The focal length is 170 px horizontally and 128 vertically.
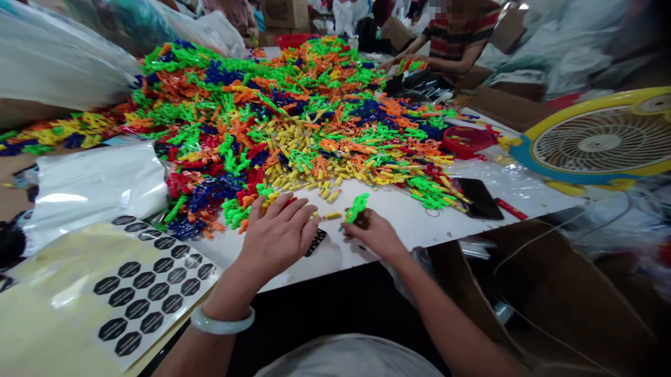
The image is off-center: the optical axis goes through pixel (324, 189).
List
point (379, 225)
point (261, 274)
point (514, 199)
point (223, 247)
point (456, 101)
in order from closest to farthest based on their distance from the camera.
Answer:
point (261, 274) → point (379, 225) → point (223, 247) → point (514, 199) → point (456, 101)

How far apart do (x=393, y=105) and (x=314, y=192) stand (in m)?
0.51

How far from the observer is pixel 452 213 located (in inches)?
16.04

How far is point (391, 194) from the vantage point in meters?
0.45

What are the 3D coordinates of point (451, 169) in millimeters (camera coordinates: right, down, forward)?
(373, -77, 485)

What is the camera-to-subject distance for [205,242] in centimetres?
34.3

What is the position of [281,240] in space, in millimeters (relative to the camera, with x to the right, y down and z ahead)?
(-53, 85, 207)

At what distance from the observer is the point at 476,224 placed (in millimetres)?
389

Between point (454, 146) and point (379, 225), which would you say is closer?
point (379, 225)

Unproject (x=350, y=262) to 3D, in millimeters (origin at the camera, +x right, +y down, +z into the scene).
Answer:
(52, 190, 324)

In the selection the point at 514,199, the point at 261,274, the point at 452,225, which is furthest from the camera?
the point at 514,199

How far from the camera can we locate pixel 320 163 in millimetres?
452

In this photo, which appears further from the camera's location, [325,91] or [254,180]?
[325,91]

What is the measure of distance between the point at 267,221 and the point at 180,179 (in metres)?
0.32

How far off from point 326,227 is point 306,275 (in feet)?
0.41

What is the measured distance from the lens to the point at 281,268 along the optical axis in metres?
0.19

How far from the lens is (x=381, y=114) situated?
22.52 inches

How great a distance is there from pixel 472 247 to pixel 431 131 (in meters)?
0.72

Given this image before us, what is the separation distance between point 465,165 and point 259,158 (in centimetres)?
59.4

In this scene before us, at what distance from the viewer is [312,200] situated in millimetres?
431

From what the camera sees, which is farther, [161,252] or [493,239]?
[493,239]

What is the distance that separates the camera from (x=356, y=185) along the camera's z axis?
0.46 m

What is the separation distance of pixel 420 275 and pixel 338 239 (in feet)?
0.53
